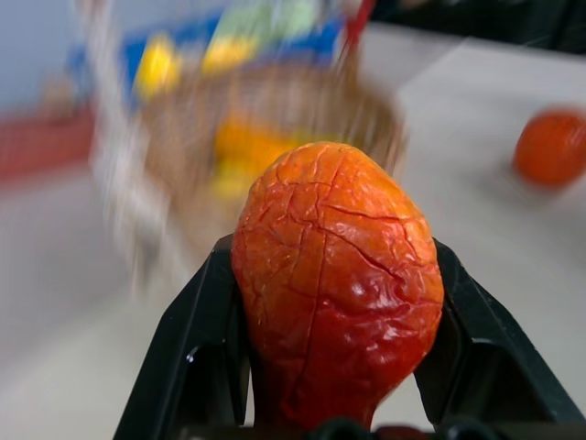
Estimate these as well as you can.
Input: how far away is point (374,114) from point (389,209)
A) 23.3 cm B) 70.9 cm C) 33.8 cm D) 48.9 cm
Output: A
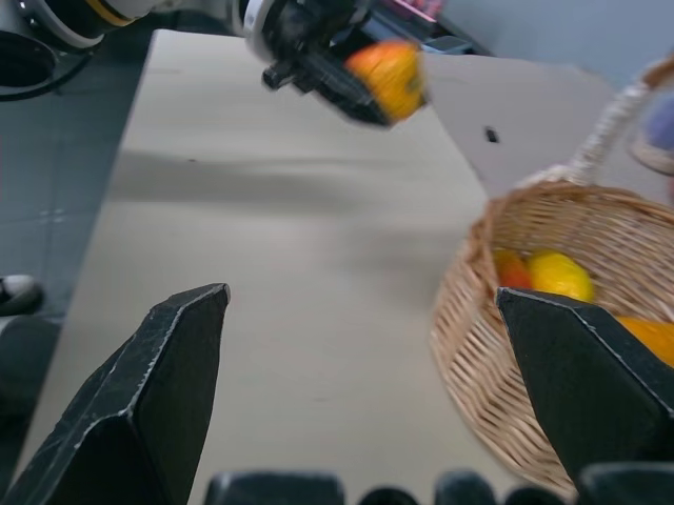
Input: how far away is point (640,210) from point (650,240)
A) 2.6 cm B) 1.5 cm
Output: A
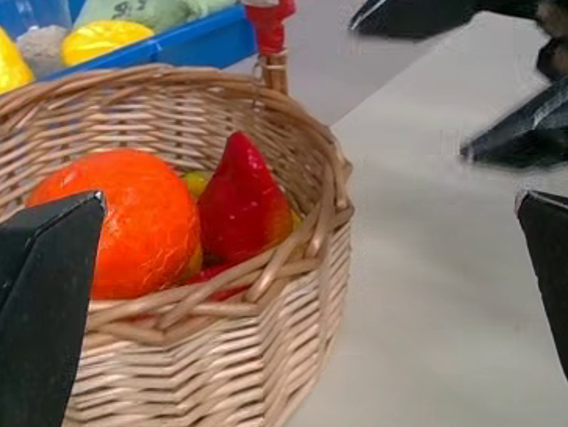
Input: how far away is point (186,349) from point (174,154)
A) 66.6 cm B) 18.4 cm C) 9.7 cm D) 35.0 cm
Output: B
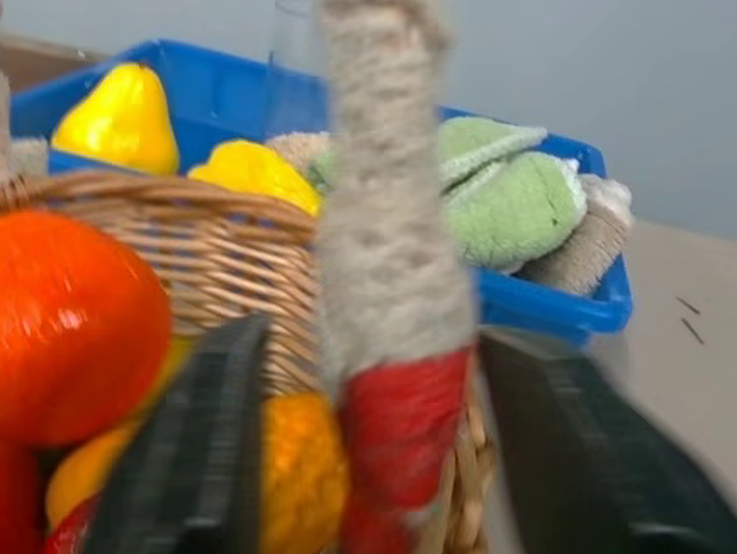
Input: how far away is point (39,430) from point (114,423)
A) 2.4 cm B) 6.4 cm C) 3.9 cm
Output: A
